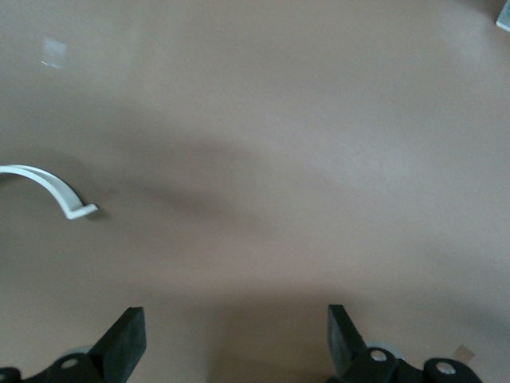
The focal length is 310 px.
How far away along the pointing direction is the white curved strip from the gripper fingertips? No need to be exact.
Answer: 0.21 m
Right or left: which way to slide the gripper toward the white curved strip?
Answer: Left
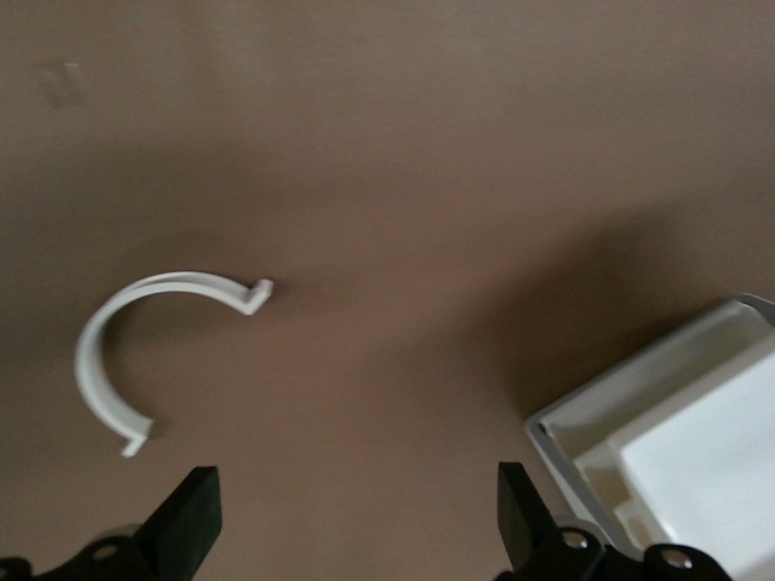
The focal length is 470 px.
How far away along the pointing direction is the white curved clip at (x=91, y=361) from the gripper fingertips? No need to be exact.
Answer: 0.21 m
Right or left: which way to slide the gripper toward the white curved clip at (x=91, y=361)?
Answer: Left
